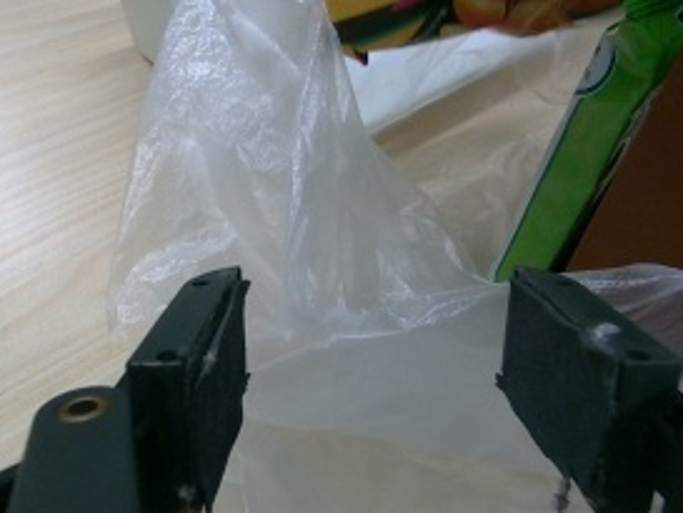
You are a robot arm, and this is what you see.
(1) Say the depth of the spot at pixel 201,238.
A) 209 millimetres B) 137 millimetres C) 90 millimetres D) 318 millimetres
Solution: B
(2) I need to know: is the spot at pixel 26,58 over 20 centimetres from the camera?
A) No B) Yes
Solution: B
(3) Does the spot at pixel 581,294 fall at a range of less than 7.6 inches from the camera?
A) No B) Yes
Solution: B
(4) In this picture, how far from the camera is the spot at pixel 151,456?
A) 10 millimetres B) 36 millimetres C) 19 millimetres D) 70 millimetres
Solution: D
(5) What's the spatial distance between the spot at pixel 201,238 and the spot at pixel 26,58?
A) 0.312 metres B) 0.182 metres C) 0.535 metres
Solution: A
